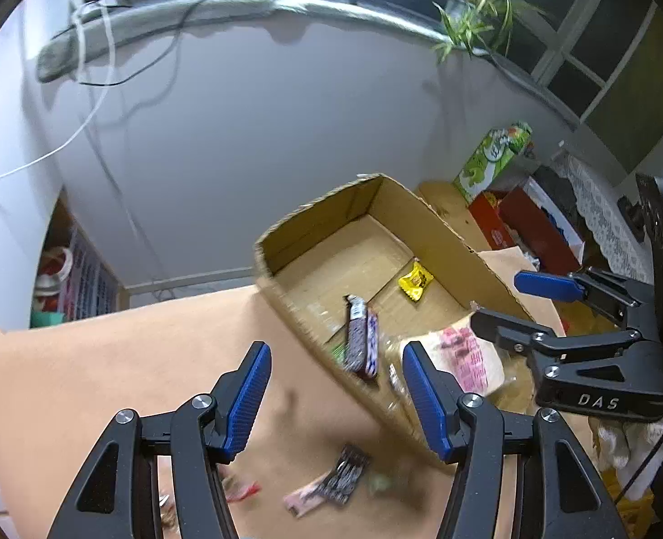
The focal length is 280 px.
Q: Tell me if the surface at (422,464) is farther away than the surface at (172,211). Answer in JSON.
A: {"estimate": false}
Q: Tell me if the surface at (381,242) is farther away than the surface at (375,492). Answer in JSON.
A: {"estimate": true}
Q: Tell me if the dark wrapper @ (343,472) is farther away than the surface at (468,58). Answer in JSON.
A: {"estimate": false}
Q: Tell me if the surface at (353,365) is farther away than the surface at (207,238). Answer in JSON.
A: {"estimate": false}
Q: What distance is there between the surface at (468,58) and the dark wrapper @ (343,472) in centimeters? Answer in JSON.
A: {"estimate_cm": 72.4}
